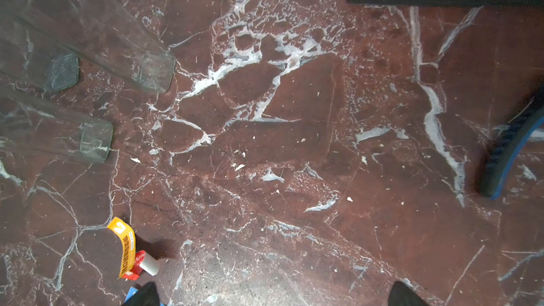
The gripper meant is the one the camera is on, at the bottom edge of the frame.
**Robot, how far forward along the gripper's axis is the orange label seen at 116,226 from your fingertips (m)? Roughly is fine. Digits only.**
0.16

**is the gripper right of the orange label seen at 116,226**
Yes

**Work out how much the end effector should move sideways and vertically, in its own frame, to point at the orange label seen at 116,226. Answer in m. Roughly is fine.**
0.20 left / 0.11 down

